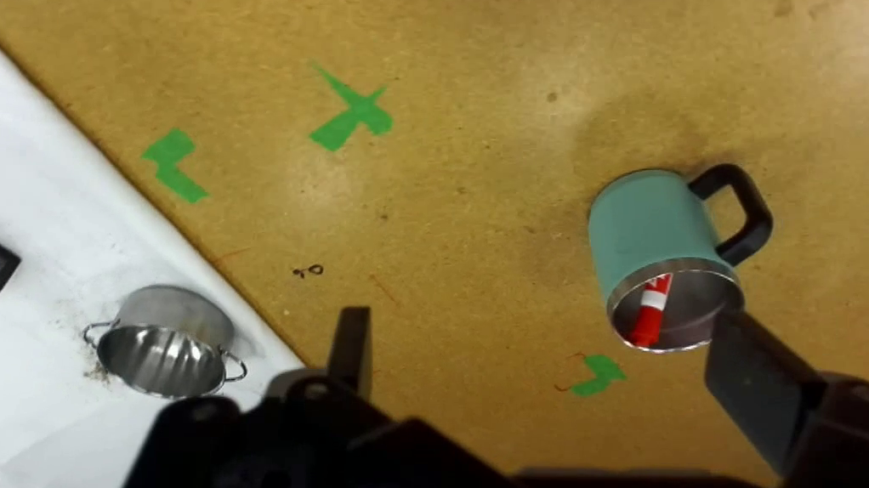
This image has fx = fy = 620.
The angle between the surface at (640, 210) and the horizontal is 90 deg.
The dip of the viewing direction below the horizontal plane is 48 deg.
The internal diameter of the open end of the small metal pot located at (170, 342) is 10.4 cm.
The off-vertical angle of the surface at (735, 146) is 90 deg.
